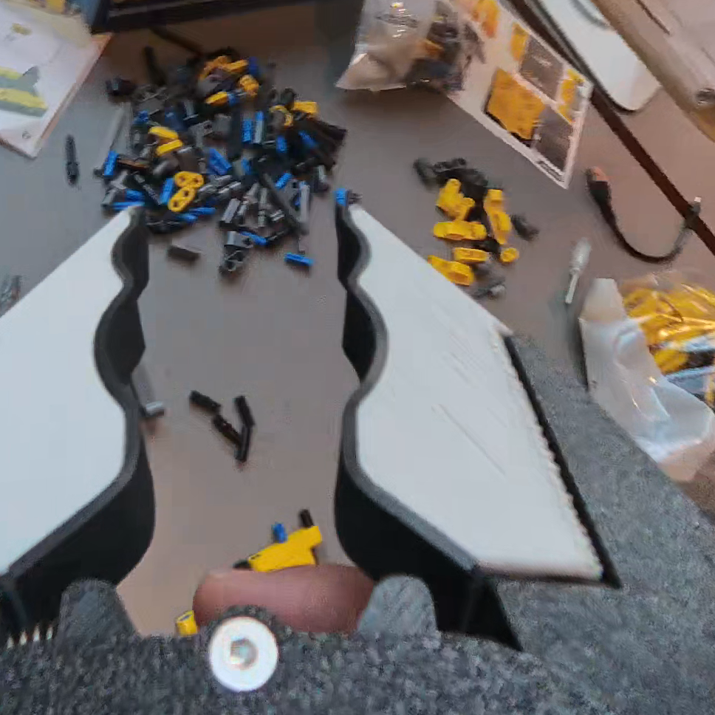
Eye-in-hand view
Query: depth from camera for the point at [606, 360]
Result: Roughly 43.3 centimeters
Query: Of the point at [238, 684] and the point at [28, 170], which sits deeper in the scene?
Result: The point at [28, 170]
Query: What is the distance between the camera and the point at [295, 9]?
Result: Roughly 36.8 centimeters
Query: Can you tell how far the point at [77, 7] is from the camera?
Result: Roughly 27.9 centimeters
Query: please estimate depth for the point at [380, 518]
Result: Roughly 7.5 centimeters
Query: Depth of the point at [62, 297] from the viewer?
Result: Roughly 9.4 centimeters
